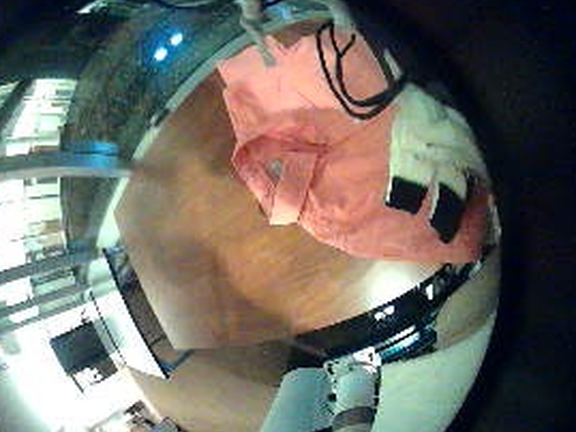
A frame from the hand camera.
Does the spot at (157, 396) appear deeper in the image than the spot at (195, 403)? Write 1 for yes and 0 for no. 1
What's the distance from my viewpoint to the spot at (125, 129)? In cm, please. 60.5 centimeters
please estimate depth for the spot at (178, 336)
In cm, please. 31.6 centimeters
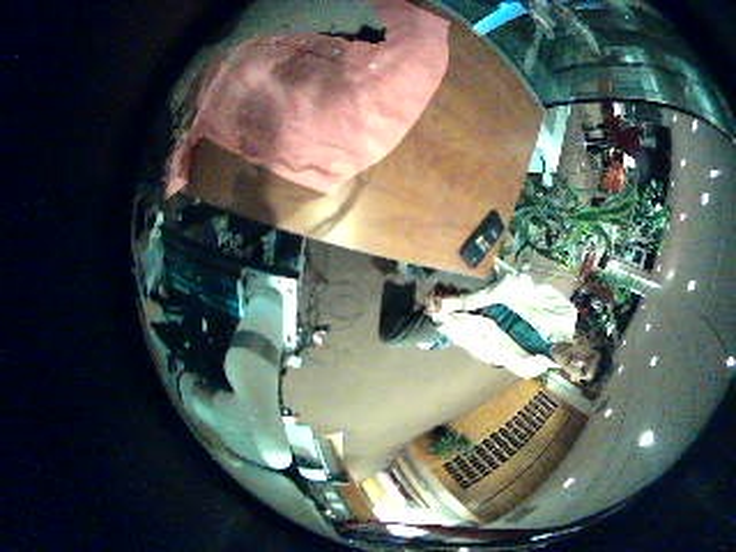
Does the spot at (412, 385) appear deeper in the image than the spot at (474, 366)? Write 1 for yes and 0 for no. 0
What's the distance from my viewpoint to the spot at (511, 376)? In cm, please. 364.3 centimeters
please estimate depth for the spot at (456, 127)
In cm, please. 32.3 centimeters
